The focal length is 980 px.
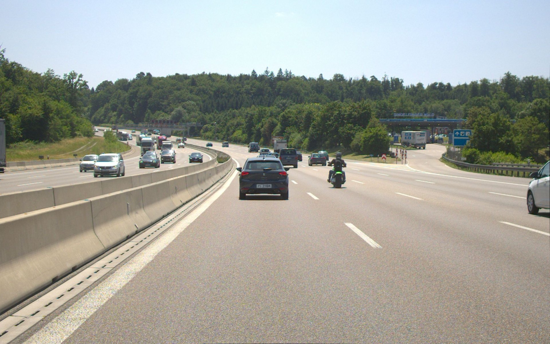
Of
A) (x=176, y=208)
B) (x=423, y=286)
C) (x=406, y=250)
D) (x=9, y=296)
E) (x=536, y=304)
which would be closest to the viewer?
(x=9, y=296)

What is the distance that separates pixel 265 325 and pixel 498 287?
153 inches

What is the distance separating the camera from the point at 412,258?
1534 centimetres

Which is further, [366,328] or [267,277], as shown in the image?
[267,277]

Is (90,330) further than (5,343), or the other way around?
(90,330)

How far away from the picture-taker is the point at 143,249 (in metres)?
16.8

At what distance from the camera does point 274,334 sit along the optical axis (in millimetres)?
8666

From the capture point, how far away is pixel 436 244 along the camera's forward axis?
1766 cm

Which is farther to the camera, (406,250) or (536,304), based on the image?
(406,250)

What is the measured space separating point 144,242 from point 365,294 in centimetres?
767

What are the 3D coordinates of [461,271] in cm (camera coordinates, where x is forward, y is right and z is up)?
(1369, 263, -142)

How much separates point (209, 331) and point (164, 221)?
1333cm

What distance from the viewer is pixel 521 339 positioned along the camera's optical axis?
8413 mm

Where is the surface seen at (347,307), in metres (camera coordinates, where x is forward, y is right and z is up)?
(10.23, 0.77, -1.43)

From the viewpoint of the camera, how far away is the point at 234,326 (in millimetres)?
9004

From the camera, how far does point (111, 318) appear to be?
9.53m

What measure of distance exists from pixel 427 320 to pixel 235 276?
398cm

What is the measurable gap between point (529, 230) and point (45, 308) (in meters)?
13.1

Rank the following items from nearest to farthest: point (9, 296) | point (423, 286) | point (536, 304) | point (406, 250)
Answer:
point (9, 296)
point (536, 304)
point (423, 286)
point (406, 250)

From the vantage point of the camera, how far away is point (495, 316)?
9.62 metres

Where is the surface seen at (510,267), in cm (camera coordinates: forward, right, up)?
(1403, 340, -140)

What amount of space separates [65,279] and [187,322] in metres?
3.05

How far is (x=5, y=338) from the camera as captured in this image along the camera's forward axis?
8.54 metres
